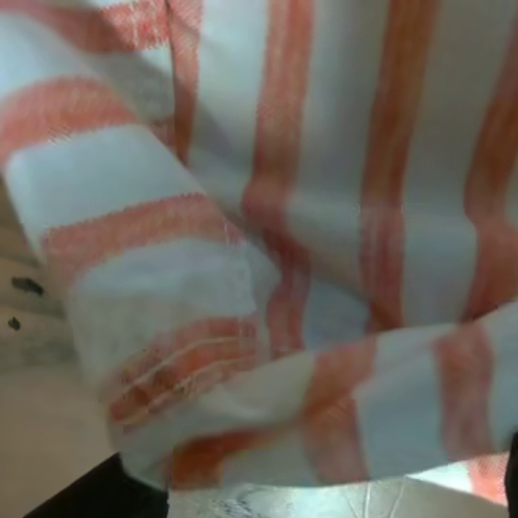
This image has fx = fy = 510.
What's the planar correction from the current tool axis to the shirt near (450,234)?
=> right 0.025 metres / up 0.037 metres
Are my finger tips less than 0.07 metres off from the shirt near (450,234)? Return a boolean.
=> true
